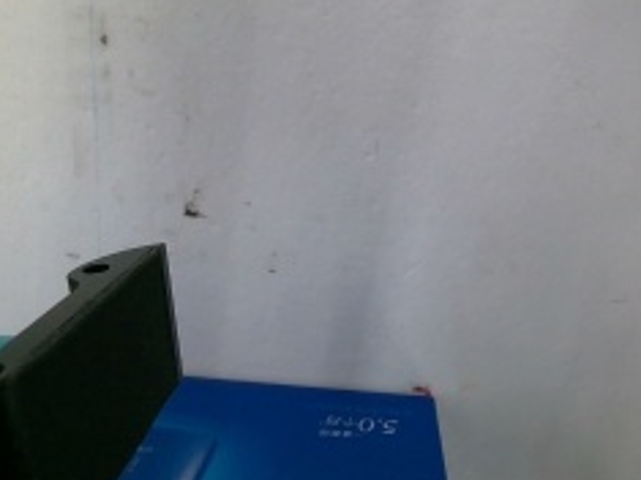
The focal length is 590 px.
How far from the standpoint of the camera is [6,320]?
0.944ft

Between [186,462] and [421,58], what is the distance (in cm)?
18.2

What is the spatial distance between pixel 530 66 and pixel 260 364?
7.05 inches

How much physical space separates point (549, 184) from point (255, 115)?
128 millimetres

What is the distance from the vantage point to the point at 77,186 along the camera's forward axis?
26.6 centimetres

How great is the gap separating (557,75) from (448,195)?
6.6 cm

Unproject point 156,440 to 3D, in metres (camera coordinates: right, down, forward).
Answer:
(-0.063, 0.079, 0.238)

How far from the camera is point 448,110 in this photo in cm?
24.2

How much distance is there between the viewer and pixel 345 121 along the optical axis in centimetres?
24.7

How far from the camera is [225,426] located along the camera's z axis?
0.25 metres

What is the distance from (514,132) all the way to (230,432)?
0.563 ft

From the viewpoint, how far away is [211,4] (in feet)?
0.78

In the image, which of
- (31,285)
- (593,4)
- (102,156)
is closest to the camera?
(593,4)

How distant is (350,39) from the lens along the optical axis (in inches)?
9.36

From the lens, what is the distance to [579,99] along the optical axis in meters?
0.24

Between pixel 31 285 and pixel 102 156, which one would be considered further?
pixel 31 285

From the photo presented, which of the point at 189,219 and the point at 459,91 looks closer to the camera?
the point at 459,91

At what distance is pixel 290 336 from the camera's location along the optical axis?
10.94 inches

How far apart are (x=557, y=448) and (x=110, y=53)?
0.27 meters

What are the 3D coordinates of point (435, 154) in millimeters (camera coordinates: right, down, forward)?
(49, -36, 248)

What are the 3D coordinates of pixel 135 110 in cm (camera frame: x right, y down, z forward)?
(-7.5, -5.3, 25.4)

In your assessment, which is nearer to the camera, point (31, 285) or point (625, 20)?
point (625, 20)

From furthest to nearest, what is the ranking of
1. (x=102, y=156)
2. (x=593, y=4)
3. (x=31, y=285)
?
1. (x=31, y=285)
2. (x=102, y=156)
3. (x=593, y=4)
